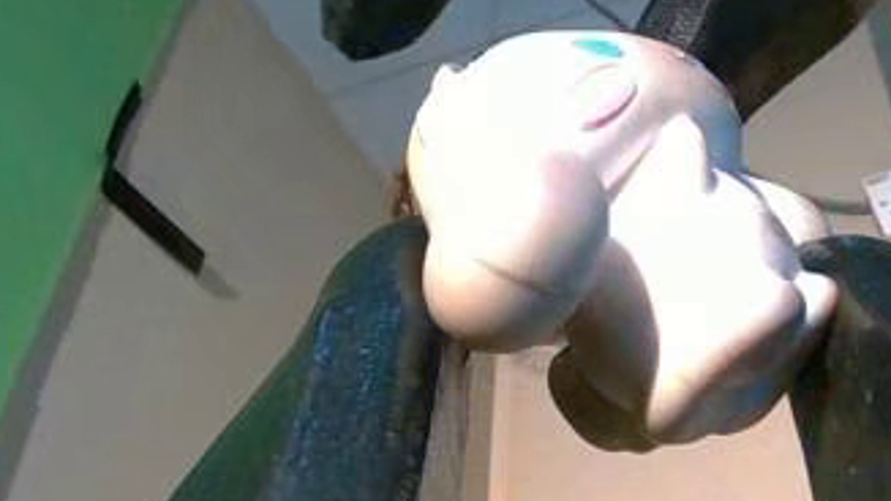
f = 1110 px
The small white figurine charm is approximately 1.5 in in width.
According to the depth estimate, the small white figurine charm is 3.3 in from the camera.
